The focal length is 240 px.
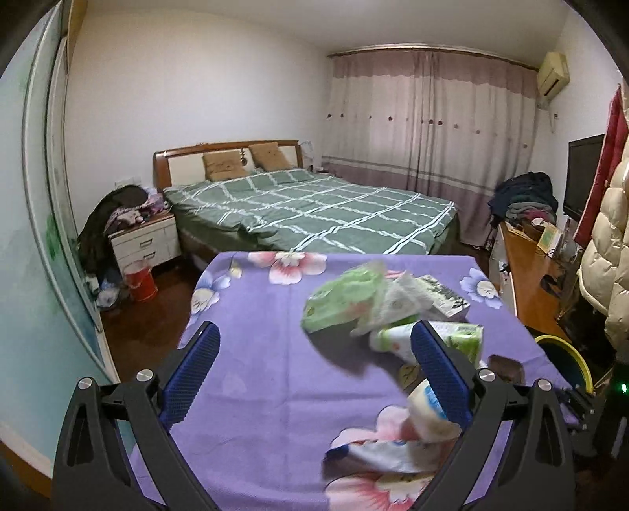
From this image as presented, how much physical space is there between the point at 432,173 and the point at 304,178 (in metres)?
1.610

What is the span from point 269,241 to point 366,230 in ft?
1.633

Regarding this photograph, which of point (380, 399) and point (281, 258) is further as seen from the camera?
point (281, 258)

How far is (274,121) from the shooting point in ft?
8.631

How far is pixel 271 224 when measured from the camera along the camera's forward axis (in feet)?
4.249

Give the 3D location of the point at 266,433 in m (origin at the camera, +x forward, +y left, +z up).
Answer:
(0.206, 0.048, -0.186)

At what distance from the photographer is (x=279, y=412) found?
0.761 feet

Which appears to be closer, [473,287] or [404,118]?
[473,287]

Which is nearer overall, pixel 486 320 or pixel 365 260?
pixel 486 320

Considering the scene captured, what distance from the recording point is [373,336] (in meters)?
0.308

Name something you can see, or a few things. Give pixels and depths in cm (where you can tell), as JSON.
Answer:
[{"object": "purple flowered cloth", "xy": [256, 346], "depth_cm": 32.3}, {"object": "wooden desk", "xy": [535, 267]}, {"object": "nightstand", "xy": [144, 240], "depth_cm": 153.8}, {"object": "green bag", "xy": [342, 301], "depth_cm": 33.2}, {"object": "tissue pack", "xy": [456, 338], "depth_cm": 22.8}, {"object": "white container", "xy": [429, 413], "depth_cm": 16.6}]

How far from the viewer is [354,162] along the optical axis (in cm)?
324.0

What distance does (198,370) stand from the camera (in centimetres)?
8.6

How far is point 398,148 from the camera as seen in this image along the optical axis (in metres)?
2.818

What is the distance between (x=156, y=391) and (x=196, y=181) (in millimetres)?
2402

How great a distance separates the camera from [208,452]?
174mm

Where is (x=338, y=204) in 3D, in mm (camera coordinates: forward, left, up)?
(1707, -191, 389)

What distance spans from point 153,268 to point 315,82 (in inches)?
126.05
